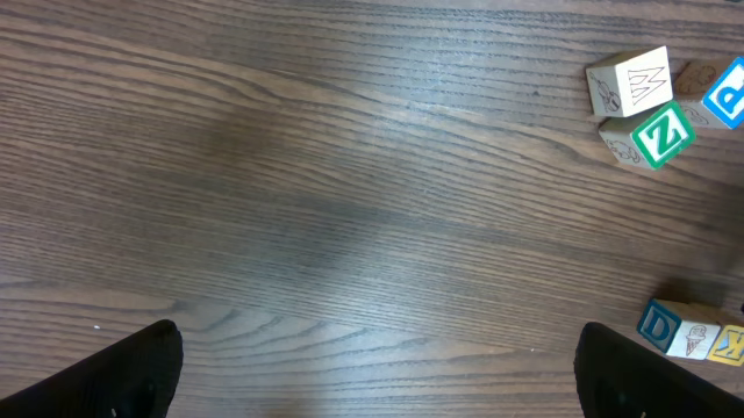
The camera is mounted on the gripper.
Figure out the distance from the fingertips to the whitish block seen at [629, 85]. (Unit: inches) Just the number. 8.2
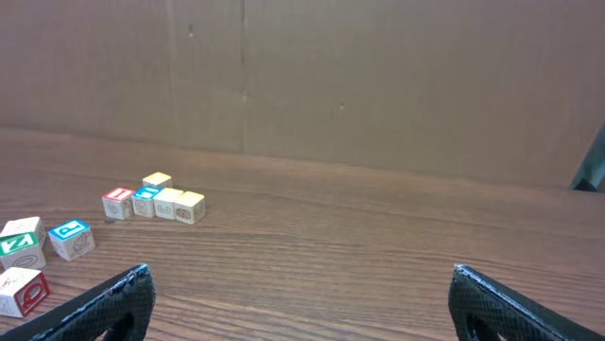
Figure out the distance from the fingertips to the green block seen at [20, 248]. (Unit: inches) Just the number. 14.2
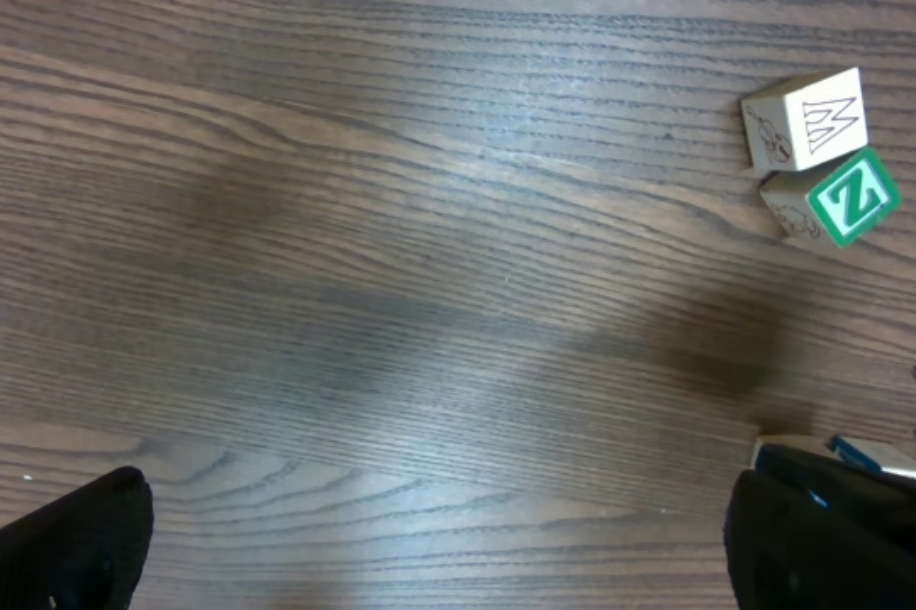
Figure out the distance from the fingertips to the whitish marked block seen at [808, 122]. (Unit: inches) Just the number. 8.2
